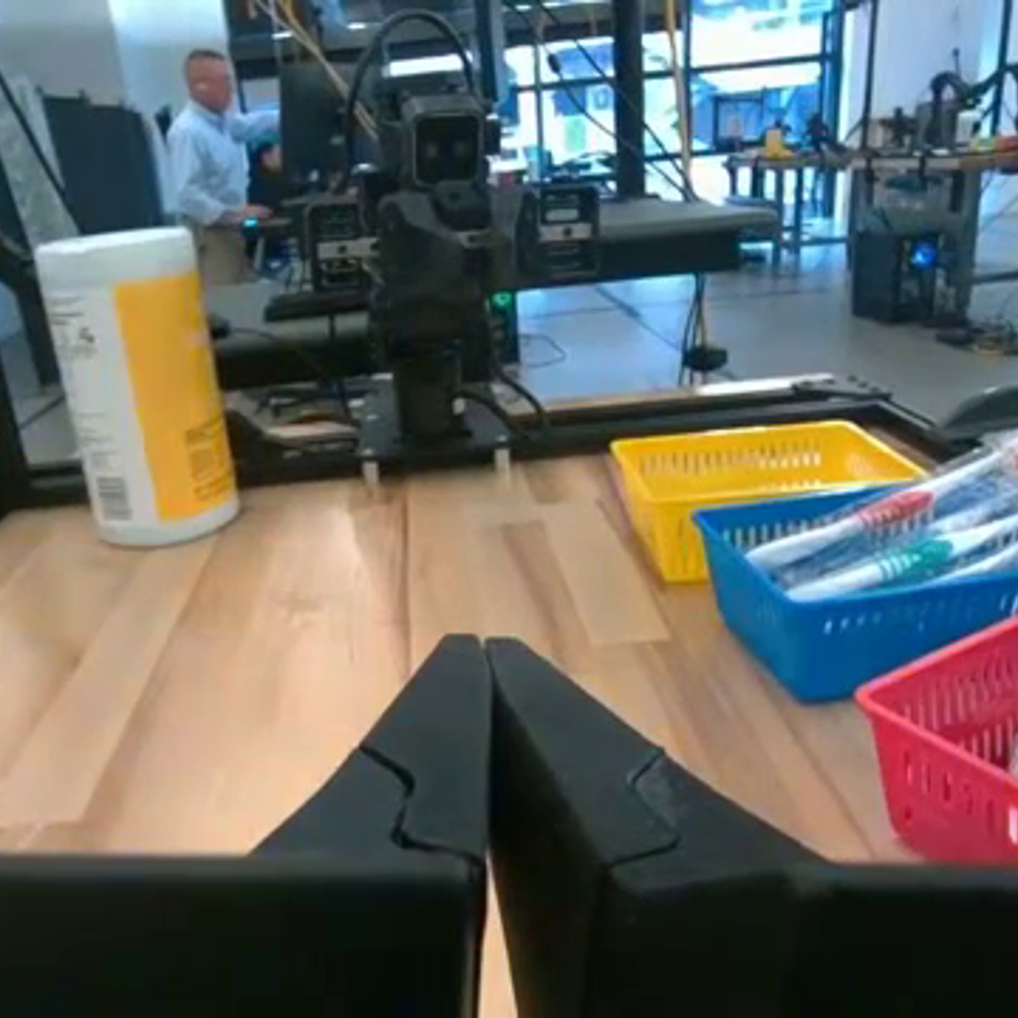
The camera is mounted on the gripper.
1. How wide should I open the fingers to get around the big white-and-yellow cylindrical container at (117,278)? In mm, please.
101 mm
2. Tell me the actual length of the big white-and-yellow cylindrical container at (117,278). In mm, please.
209 mm
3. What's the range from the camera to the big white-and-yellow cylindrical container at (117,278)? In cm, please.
59.2 cm
